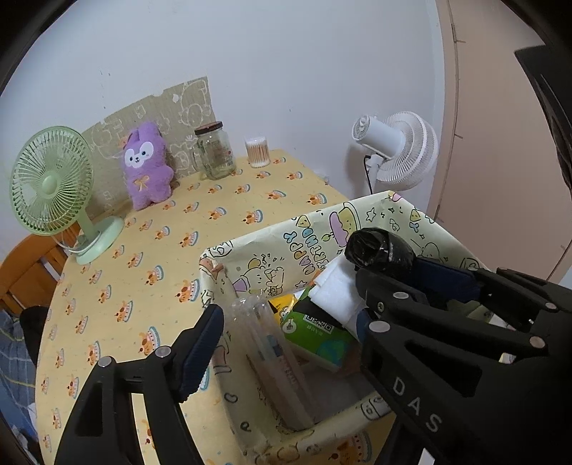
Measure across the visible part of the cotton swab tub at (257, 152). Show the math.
True size ≈ 5.6 cm
Opposite edges: (247, 154), (269, 150)
Apparent size = sqrt((269 - 247)^2 + (154 - 150)^2) = 22 px
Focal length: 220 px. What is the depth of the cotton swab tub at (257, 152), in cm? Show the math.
Distance from the camera = focal length * true size / apparent size = 220 * 5.6 / 22 = 56.0 cm
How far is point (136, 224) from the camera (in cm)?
43.5
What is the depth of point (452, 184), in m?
0.89
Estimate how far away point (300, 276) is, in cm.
21.6
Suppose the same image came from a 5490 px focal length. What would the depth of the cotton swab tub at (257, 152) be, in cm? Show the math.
Distance from the camera = focal length * true size / apparent size = 5490 * 5.6 / 22 = 1397.5 cm
